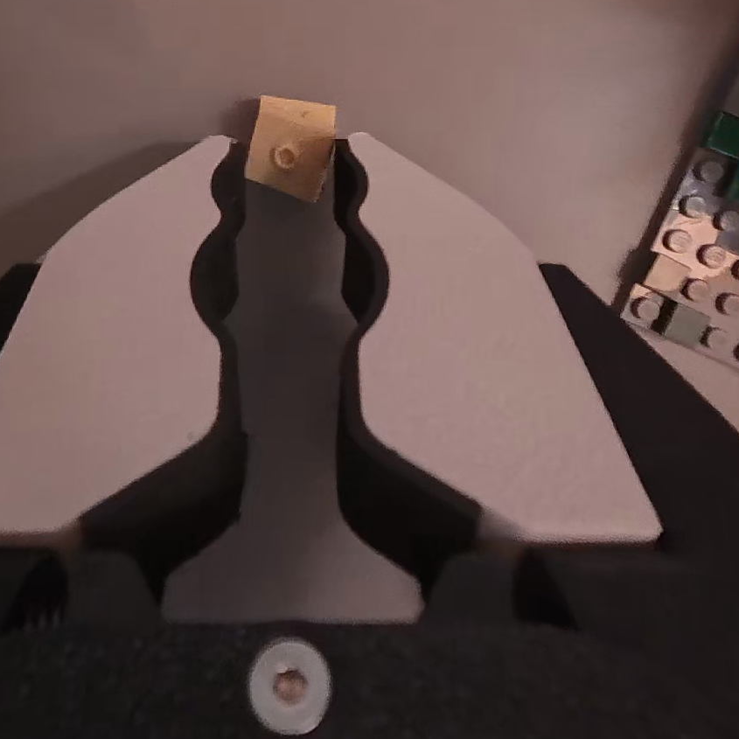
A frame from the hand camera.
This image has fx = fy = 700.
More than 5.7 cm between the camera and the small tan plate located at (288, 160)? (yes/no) yes
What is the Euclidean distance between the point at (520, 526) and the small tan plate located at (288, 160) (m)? 0.09 m
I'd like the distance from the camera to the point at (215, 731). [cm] 5 cm
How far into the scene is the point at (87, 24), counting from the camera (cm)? 14 cm
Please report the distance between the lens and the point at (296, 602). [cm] 18 cm
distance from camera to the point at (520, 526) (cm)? 7 cm
